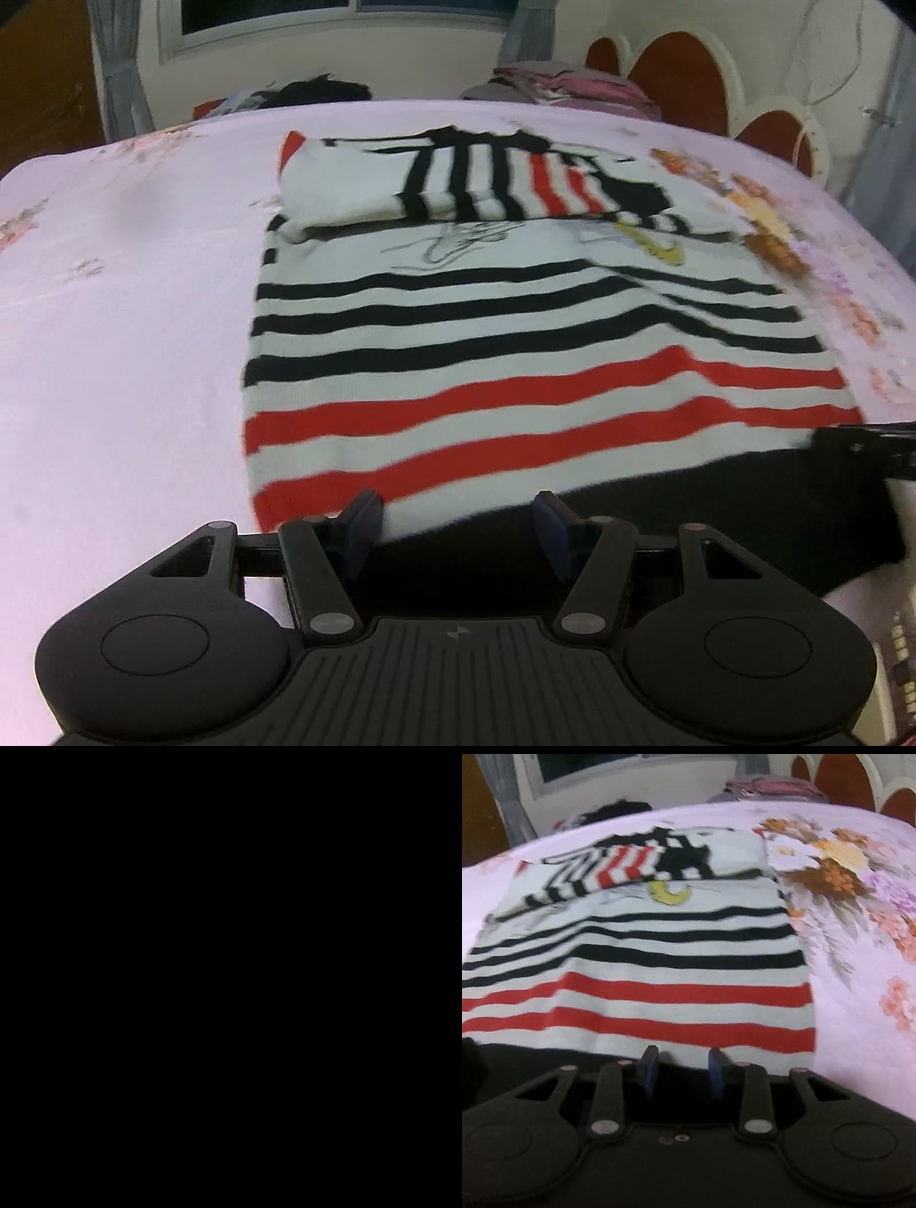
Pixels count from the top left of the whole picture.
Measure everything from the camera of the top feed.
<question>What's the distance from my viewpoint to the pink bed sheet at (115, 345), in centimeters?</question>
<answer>20.1 centimeters.</answer>
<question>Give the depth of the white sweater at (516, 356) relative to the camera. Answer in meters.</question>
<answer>0.223 meters from the camera.</answer>
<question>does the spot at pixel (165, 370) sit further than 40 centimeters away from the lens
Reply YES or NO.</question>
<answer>NO</answer>
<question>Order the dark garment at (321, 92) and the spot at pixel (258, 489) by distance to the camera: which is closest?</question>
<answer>Pretty sure it's the spot at pixel (258, 489).</answer>
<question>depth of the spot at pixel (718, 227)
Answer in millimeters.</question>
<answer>The camera is 358 millimeters from the spot at pixel (718, 227).</answer>
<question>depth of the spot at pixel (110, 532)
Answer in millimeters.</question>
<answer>It's 137 millimeters away.</answer>
